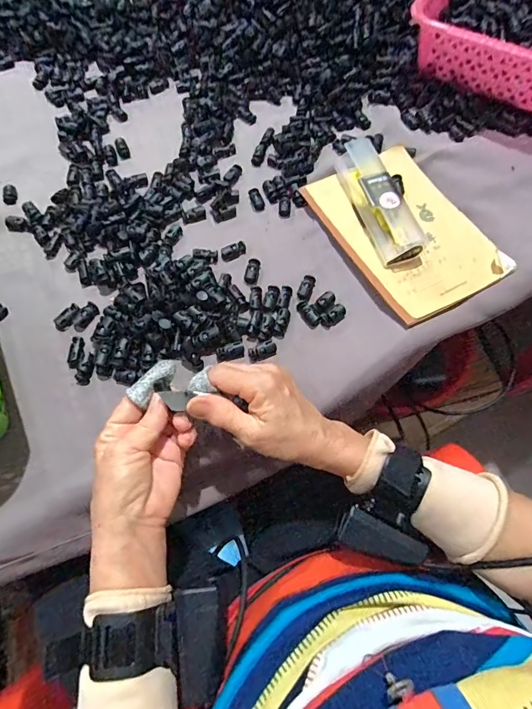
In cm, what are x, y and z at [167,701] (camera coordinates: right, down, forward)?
(-6.3, 22.4, 26.6)

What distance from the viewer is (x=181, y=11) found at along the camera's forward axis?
1.960 ft

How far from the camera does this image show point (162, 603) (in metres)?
0.29

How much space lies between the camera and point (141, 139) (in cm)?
52.5

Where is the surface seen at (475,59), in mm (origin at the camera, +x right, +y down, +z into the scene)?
(246, -346, 482)

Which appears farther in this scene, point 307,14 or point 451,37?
point 307,14

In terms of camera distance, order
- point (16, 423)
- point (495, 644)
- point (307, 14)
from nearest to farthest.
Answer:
point (495, 644)
point (16, 423)
point (307, 14)

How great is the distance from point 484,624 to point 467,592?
6.4cm

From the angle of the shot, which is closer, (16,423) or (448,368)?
(16,423)

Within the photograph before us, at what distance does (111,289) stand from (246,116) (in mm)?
302

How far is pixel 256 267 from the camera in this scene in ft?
1.45

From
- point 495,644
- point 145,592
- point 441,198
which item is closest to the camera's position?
point 495,644

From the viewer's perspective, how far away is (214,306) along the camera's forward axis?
1.346 ft

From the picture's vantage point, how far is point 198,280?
41.9cm

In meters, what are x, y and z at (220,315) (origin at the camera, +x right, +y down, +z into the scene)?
(-0.045, -0.039, 0.409)

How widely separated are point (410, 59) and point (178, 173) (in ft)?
1.13

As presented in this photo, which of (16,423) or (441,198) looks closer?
(16,423)

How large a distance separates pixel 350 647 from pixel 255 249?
365 millimetres

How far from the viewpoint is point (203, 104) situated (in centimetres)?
53.5

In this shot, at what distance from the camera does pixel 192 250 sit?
17.65 inches

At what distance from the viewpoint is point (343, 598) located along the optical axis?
0.968 ft

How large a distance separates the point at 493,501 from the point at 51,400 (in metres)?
0.39

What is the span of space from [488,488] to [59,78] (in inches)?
27.73
